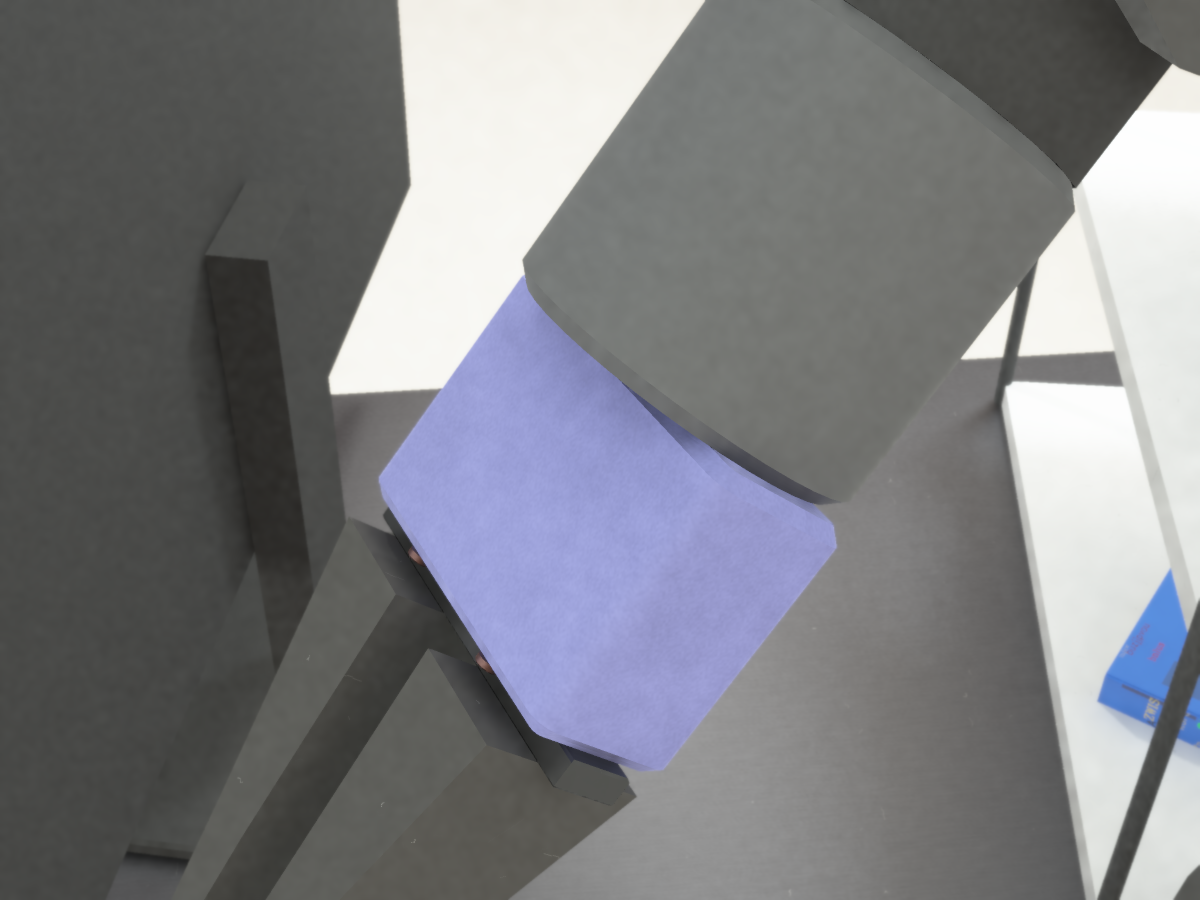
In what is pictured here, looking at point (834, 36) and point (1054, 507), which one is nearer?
point (834, 36)

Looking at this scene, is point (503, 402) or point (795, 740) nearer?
point (503, 402)

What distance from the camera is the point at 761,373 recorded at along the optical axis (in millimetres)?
268

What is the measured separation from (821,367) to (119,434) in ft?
1.255

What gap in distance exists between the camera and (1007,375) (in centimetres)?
102.4

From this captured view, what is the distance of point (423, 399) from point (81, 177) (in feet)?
1.649

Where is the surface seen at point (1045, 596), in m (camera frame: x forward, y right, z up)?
(0.894, 0.234, -0.077)

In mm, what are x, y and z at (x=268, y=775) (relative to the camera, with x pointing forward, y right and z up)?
(325, -63, -62)

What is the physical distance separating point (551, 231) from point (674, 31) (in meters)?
2.535

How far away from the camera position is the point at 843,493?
290 millimetres

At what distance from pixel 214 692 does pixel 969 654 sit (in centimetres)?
38.4

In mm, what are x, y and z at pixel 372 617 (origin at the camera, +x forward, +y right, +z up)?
(315, -42, -31)

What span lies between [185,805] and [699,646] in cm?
56.7

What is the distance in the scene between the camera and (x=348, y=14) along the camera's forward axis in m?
0.831

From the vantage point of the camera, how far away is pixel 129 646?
624 millimetres

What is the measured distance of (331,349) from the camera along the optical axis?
86.2cm

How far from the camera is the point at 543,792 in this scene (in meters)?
0.292

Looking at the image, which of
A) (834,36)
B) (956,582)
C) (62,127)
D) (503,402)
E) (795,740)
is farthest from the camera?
(956,582)

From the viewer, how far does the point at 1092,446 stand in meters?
0.987

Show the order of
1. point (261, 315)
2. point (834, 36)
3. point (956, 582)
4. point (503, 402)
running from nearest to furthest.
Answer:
point (834, 36) → point (503, 402) → point (261, 315) → point (956, 582)

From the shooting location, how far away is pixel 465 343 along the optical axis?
6.896 ft

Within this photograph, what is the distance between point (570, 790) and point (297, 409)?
456mm
